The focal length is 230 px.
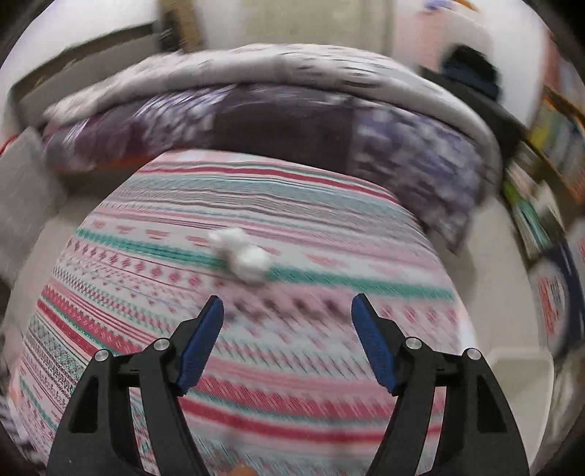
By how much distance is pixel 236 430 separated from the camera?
141 millimetres

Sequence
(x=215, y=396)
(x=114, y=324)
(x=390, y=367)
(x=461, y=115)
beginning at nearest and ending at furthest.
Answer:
1. (x=390, y=367)
2. (x=215, y=396)
3. (x=114, y=324)
4. (x=461, y=115)

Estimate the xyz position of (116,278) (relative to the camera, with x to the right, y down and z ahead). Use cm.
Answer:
(-22.2, 4.6, 22.6)

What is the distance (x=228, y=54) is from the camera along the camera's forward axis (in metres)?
0.40

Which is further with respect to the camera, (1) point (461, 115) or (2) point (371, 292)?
(1) point (461, 115)

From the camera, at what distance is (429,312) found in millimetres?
201

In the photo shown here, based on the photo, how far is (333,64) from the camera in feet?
1.06

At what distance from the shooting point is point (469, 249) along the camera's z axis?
570 mm

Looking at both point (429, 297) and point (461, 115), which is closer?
point (429, 297)

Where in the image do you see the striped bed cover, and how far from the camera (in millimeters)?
(329,403), 157 millimeters

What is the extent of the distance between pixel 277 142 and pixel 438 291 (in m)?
0.34

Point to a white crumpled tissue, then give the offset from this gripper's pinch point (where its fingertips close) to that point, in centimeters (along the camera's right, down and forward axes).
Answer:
[243,256], offset (-4.0, -2.2, 7.3)

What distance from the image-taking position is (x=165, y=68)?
1.389 feet

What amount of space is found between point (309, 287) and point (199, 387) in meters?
0.14

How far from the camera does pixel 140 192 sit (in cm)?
31.7

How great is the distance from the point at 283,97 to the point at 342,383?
0.42 meters

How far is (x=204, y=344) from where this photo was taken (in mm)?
83

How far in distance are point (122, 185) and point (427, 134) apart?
1.850 ft

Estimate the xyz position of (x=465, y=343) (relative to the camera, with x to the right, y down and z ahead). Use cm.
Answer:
(20.1, 11.4, 17.5)
